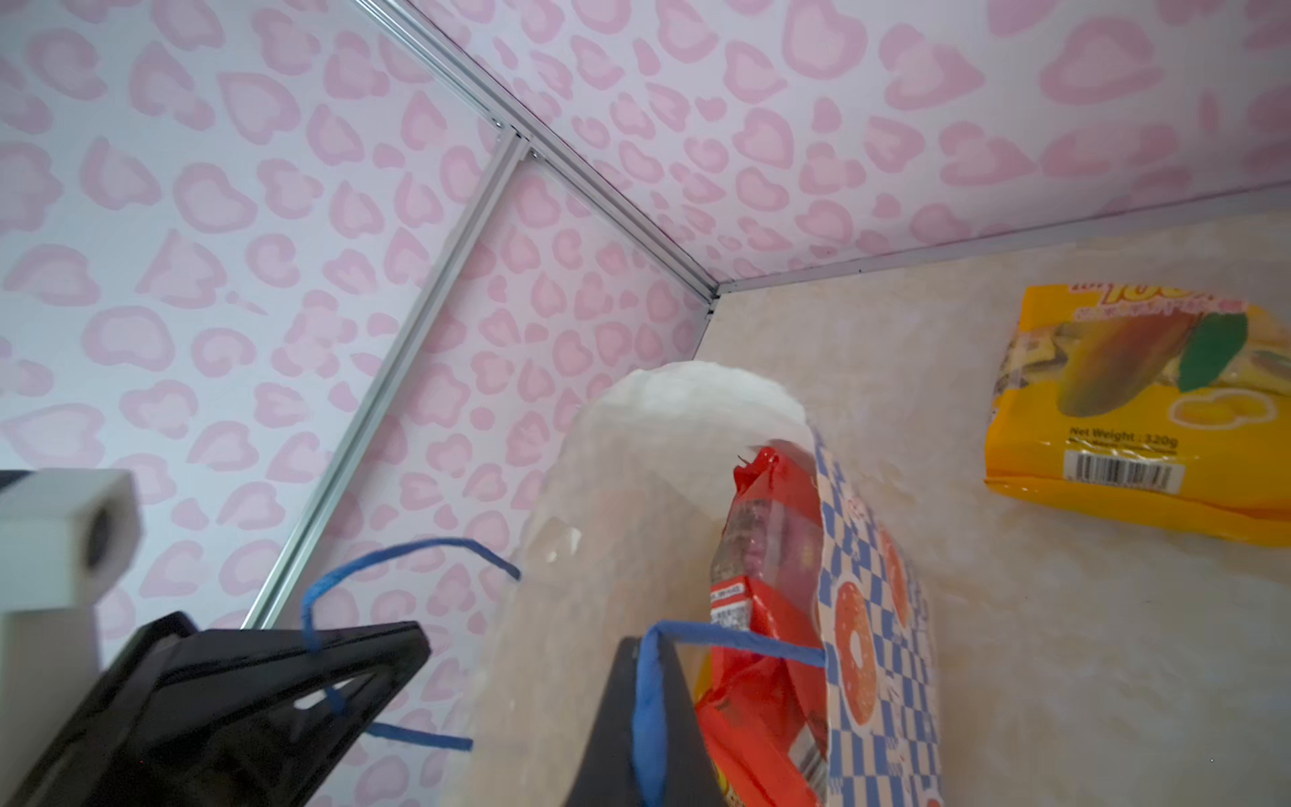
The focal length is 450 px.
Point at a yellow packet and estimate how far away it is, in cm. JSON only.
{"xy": [1140, 418], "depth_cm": 25.3}
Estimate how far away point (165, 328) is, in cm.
51.0
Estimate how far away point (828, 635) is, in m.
0.173
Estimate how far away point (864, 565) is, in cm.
21.7
